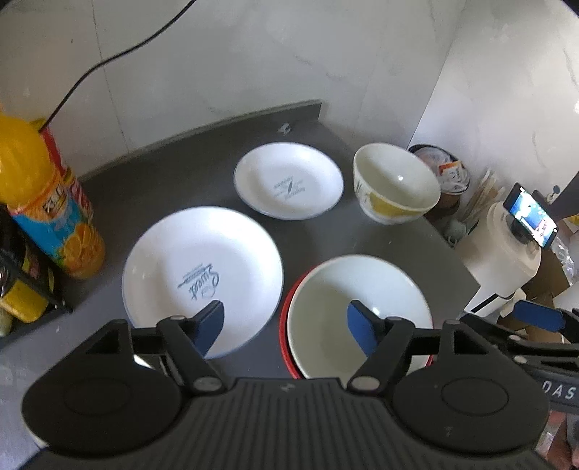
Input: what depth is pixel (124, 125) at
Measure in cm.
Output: 35.7 cm
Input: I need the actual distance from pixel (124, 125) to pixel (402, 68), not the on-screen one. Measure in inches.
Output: 28.3 in
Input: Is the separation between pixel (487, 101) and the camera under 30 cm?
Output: Nope
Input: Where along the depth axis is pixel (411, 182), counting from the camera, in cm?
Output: 44.0 cm
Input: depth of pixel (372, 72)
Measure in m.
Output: 0.570 m
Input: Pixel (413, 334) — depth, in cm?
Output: 8.6 cm
